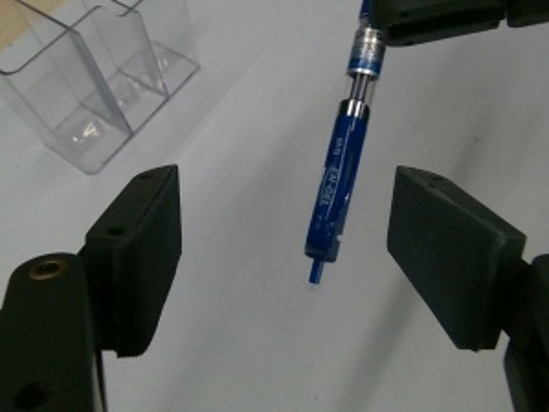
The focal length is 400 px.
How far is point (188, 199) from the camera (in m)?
0.274
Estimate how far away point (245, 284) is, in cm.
24.5
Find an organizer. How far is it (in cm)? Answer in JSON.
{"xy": [87, 56], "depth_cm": 22.5}
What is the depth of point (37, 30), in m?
0.233
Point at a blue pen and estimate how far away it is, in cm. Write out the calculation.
Position in the image: (364, 67)
Edge pixels: (333, 136), (363, 143)
Span in pixels = sqrt((363 - 333)^2 + (143 - 136)^2) = 31 px
Physical span ≈ 1.1 cm
Distance = focal length * physical span / span in pixels = 400 * 1.1 / 31 = 14.2 cm
